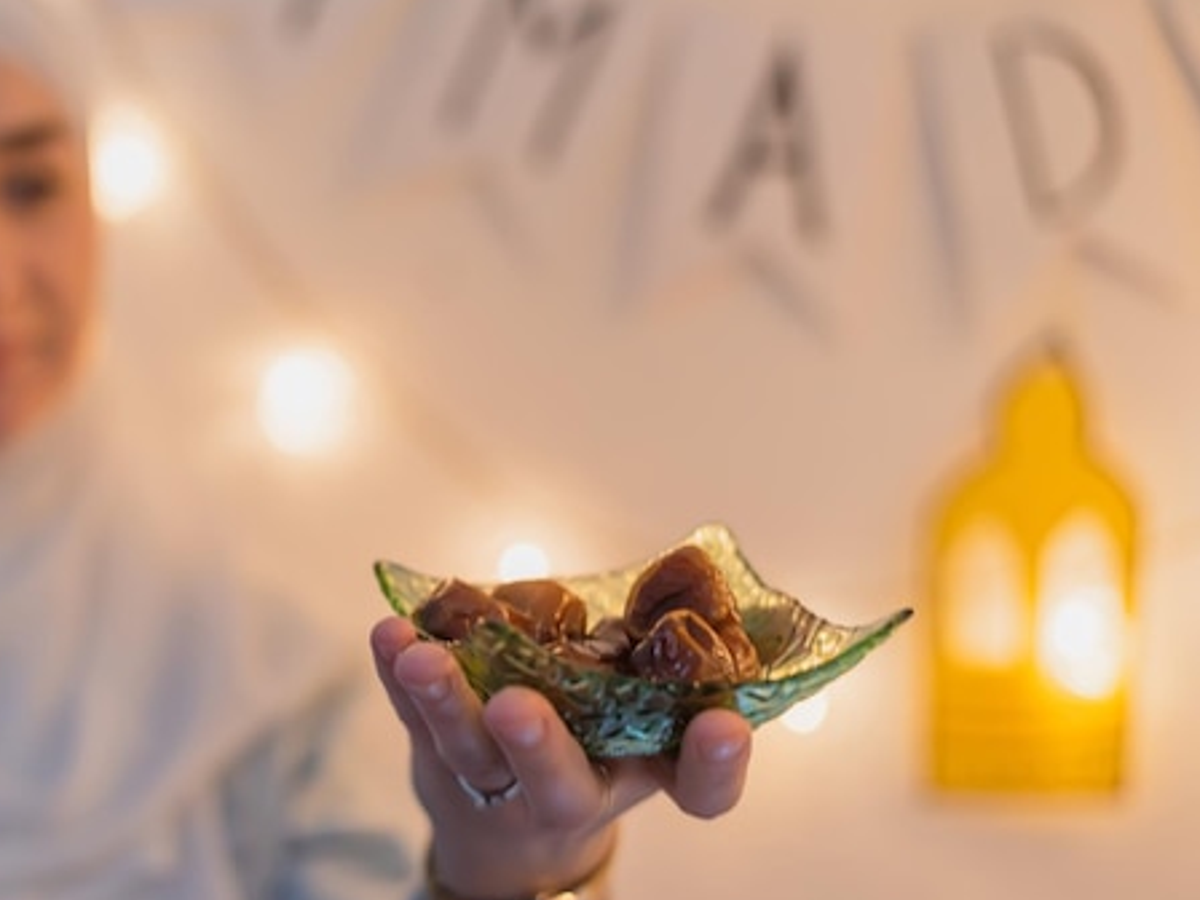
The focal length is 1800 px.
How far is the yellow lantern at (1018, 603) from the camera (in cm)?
126.3
